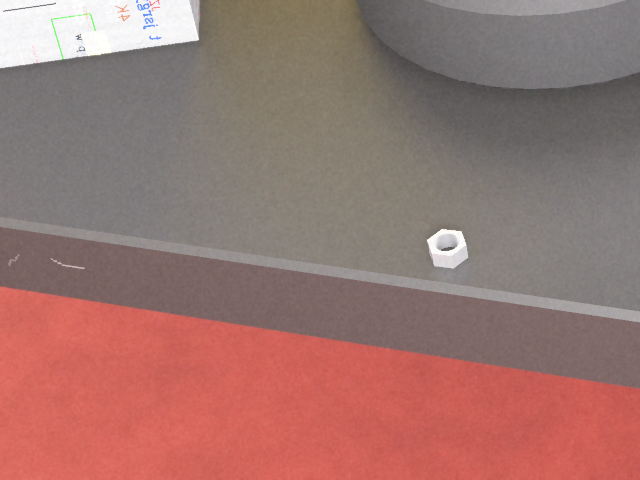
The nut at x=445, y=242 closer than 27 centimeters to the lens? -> no
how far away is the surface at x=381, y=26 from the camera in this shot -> 68.8 centimeters
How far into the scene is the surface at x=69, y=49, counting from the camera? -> 71.4 centimeters
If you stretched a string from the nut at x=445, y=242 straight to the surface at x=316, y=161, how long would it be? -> 5.5 centimeters
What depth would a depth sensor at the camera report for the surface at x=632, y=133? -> 65.1 centimeters
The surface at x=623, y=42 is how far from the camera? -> 65.5 centimeters
